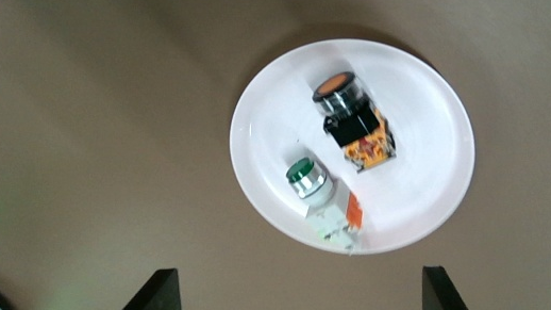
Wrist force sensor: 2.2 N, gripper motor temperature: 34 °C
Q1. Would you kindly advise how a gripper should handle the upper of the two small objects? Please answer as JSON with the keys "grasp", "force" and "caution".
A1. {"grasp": "close the jaws on opposite sides of the body", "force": "gentle but firm", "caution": "avoid pressing on the round top or knocking the other object"}

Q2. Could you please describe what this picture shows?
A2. Two push-button style switches, one with an orange top and one with a green top, lie on a round white plate on a brownish surface, with dark gripper tips at the bottom edge.

Q3. What distance separates the plate at (432, 134) from the camera (m)? No need to be exact. Leave out the unit.
A3. 0.31

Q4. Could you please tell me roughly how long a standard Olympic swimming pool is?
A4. 50 metres

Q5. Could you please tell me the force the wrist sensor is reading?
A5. 2.2 N

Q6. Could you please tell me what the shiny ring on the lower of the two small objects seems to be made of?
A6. Silvery metal, it seems

